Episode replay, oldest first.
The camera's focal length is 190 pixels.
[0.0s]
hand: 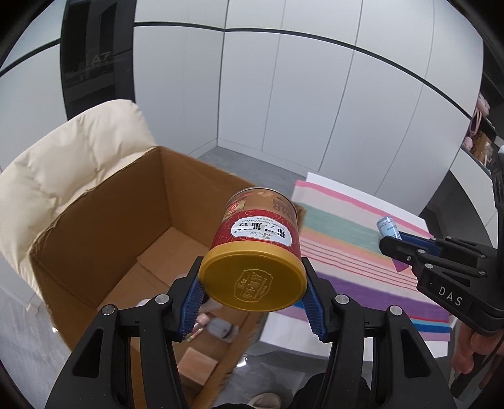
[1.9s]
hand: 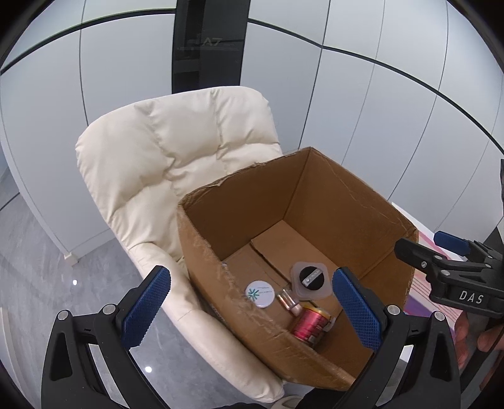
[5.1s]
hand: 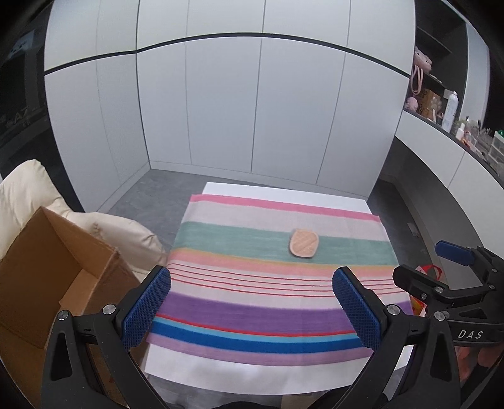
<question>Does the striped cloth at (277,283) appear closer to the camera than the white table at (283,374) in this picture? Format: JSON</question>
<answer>{"value": false}</answer>
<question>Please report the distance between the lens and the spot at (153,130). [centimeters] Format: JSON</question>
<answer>{"value_cm": 126.2}</answer>
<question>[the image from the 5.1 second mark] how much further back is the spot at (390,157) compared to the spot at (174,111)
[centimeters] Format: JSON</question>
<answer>{"value_cm": 37.0}</answer>
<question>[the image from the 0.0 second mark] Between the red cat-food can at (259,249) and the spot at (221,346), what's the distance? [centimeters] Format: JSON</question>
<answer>{"value_cm": 30.1}</answer>
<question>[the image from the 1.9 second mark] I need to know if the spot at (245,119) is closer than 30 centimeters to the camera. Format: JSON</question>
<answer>{"value": false}</answer>
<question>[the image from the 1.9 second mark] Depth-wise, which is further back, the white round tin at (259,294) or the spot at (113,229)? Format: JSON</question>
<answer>{"value": "white round tin at (259,294)"}</answer>
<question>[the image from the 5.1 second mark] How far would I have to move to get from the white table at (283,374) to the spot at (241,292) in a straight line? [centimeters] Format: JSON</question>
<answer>{"value_cm": 17.8}</answer>
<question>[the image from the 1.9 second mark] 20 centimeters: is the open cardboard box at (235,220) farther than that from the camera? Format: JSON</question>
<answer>{"value": true}</answer>
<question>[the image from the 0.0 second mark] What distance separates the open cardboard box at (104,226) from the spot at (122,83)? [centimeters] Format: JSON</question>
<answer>{"value_cm": 81.3}</answer>
